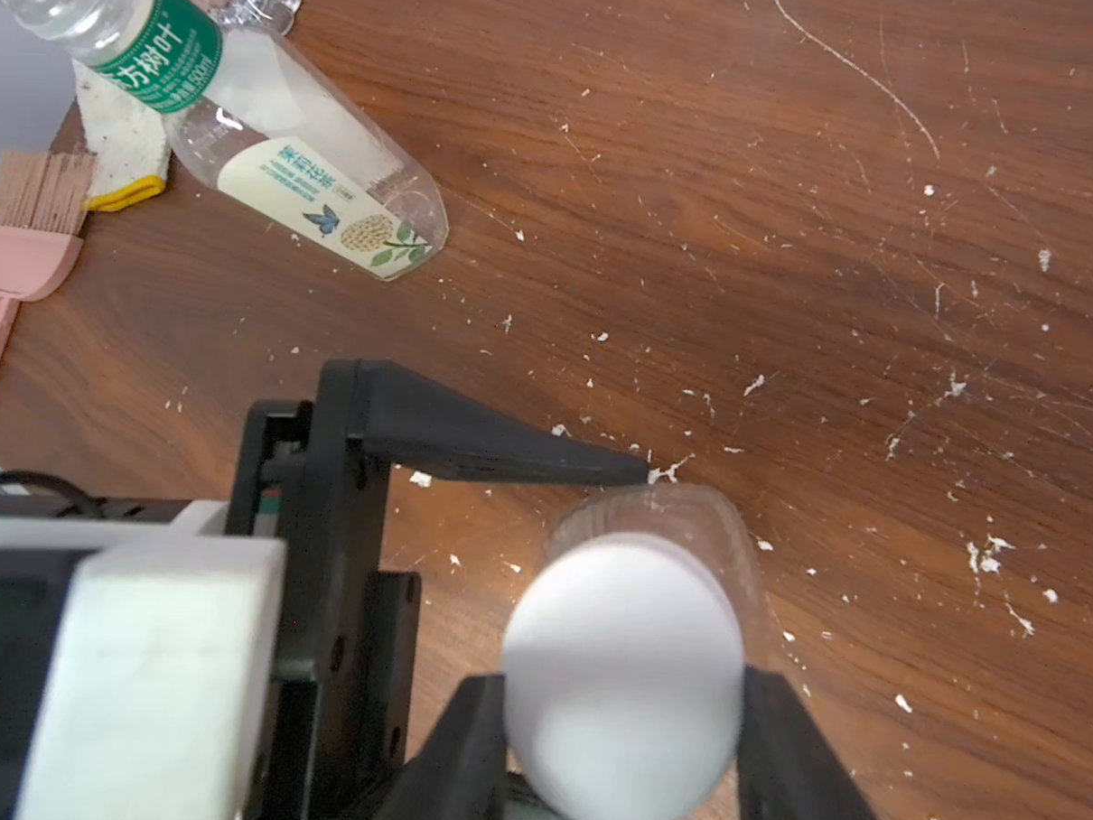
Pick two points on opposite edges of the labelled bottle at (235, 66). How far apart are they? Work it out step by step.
Actual size ≈ 6.4 cm
Opposite edges: (170, 143), (273, 24)
Size in pixels = √((273 - 170)² + (143 - 24)²) = 157 px
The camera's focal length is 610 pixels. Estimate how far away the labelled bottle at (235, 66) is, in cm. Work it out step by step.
Depth = focal length · actual size / size in pixels = 610 · 6.4 / 157 = 24.9 cm
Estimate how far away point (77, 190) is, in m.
0.47
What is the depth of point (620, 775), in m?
0.10
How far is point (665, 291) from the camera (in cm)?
32.8
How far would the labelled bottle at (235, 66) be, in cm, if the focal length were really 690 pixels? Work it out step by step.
Depth = focal length · actual size / size in pixels = 690 · 6.4 / 157 = 28.1 cm
